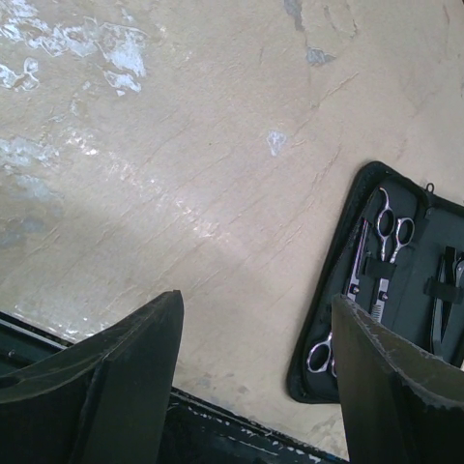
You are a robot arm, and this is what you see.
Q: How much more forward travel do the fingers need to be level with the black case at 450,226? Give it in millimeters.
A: 197
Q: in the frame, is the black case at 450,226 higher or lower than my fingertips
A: higher
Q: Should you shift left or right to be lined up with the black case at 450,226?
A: right
